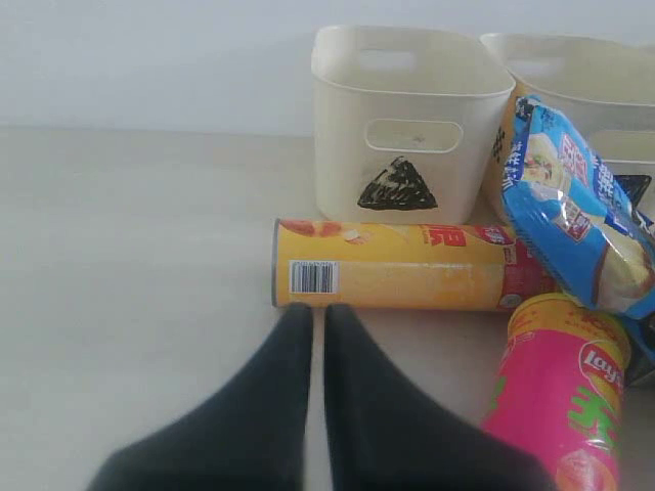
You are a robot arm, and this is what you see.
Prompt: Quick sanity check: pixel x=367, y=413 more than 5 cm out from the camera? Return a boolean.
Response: True

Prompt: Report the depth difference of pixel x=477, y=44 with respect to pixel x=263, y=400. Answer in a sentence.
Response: From the camera, pixel x=477, y=44 is more distant than pixel x=263, y=400 by 48.3 cm.

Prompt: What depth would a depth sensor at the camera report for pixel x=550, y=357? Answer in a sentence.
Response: Seen from the camera, pixel x=550, y=357 lies at a depth of 26.5 cm.

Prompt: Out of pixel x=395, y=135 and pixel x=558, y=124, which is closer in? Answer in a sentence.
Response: For pixel x=395, y=135 versus pixel x=558, y=124, closer to the camera is pixel x=558, y=124.

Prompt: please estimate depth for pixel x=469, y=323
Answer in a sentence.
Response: The depth of pixel x=469, y=323 is 38.4 cm.

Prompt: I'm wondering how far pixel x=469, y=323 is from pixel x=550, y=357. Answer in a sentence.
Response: The real-world distance between pixel x=550, y=357 and pixel x=469, y=323 is approximately 12.0 cm.

